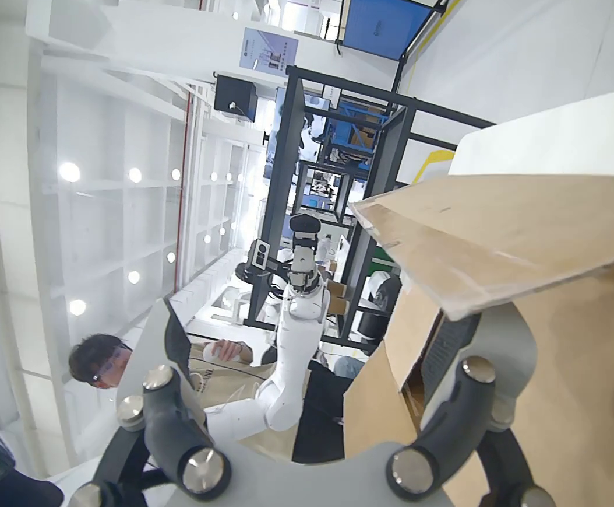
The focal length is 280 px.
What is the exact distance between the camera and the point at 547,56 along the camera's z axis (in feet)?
4.057

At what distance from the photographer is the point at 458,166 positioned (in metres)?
0.637

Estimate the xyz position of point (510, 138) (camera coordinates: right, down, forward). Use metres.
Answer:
(0.344, -0.194, 0.461)

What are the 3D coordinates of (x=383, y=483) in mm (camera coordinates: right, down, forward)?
(16, 50, 57)

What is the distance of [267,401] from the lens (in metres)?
0.676

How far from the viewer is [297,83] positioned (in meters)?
0.834

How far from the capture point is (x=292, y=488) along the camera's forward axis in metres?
0.057

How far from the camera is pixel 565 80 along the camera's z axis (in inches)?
43.64

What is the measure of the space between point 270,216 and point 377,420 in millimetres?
685

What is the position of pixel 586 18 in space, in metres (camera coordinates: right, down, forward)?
(1.152, -0.983, 1.022)

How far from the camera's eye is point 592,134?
0.990ft

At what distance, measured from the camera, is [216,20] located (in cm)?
338.8

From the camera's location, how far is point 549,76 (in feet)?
3.971
